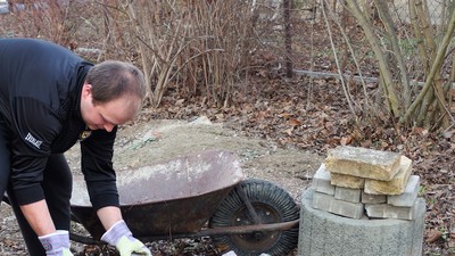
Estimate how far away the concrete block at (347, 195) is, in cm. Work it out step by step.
Edges: (334, 193), (360, 196)
Real span ≈ 15.1 cm
Span in the image = sqrt((360 - 334)^2 + (196 - 193)^2) = 26 px
Focal length ≈ 800 px
Distance = focal length * real span / span in the image = 800 * 15.1 / 26 = 464.6 cm
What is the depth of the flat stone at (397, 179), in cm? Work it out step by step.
Edges: (365, 192), (412, 161)
Real span ≈ 30.9 cm
Span in the image = sqrt((412 - 365)^2 + (192 - 161)^2) = 56 px
Distance = focal length * real span / span in the image = 800 * 30.9 / 56 = 441.4 cm
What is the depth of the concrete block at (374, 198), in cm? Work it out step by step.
Edges: (361, 197), (386, 201)
Real span ≈ 14.1 cm
Span in the image = sqrt((386 - 361)^2 + (201 - 197)^2) = 25 px
Distance = focal length * real span / span in the image = 800 * 14.1 / 25 = 451.2 cm
